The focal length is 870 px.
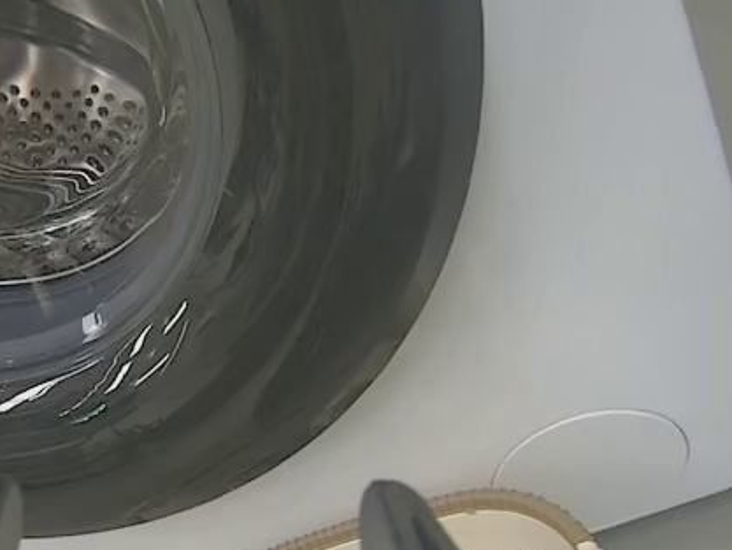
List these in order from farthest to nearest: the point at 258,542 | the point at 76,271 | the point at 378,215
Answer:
the point at 258,542 → the point at 76,271 → the point at 378,215

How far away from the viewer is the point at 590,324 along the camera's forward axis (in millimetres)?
481

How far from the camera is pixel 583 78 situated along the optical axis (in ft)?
1.33

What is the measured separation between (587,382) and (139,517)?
0.851 ft

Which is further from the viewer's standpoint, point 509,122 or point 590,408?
point 590,408

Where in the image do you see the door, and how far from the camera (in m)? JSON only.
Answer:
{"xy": [378, 85], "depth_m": 0.347}

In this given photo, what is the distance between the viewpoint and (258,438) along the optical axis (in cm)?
43.8

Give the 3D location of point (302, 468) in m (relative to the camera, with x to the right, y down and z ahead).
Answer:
(-0.037, 0.115, 0.516)

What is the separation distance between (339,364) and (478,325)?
9.2 cm

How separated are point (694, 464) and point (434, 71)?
332 millimetres

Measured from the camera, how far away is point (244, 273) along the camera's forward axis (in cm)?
40.4

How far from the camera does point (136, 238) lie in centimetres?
45.0

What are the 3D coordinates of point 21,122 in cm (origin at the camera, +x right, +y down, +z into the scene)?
(-17.1, -7.8, 42.4)

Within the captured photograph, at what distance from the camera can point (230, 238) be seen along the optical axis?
1.333 ft

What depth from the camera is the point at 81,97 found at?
418mm

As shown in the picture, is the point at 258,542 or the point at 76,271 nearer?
the point at 76,271

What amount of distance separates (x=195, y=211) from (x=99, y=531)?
0.21m

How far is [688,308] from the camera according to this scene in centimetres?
48.5
